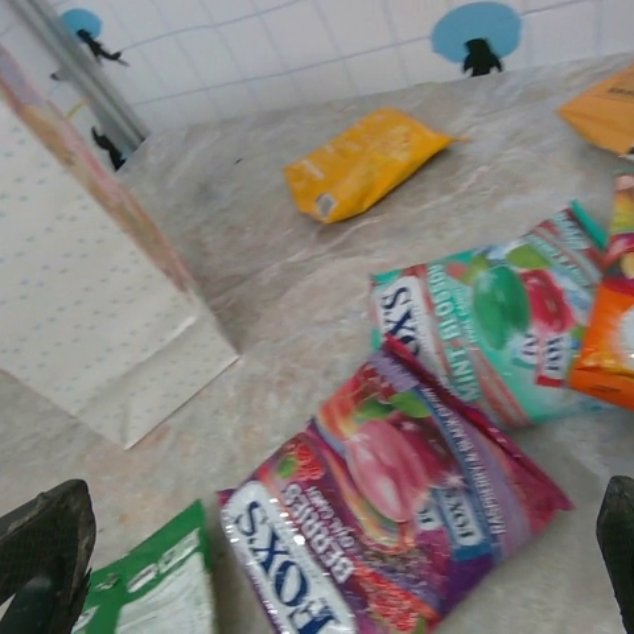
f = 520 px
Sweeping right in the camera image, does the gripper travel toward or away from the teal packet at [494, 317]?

toward

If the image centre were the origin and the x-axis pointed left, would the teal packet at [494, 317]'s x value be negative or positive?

negative

